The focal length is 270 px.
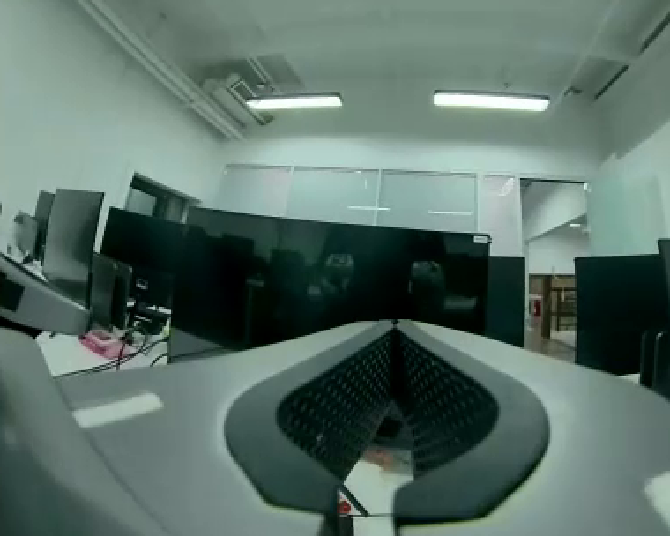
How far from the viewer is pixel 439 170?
269.8cm

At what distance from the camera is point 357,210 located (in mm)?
3036

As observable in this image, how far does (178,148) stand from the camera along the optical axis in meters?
3.14

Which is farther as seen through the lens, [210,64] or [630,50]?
[210,64]

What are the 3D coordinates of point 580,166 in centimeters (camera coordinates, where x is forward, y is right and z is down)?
(209.4, 285.0, -103.9)

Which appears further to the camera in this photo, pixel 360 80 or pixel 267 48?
pixel 360 80

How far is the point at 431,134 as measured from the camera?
2734 mm

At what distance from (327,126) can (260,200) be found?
4.318 feet

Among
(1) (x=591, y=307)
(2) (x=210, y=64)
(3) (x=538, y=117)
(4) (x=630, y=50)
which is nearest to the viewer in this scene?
(1) (x=591, y=307)

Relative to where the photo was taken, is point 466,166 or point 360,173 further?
point 360,173

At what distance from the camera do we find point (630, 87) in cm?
126.0

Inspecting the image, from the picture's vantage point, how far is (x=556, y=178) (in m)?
2.22

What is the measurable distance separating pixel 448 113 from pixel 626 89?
2.24 m

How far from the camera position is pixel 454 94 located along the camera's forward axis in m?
1.91

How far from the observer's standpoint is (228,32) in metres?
2.38

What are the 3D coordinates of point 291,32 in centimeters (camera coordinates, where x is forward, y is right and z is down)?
(224.1, -63.6, -249.5)

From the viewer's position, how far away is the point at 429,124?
8.989ft

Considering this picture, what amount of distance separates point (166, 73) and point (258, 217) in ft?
9.79

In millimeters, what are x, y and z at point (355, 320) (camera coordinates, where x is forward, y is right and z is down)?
(435, 31, 83)

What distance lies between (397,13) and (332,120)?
161.5 cm

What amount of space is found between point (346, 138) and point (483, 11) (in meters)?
2.16

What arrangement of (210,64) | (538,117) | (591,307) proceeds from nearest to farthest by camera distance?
(591,307) → (538,117) → (210,64)

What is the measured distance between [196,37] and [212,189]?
6.788 feet
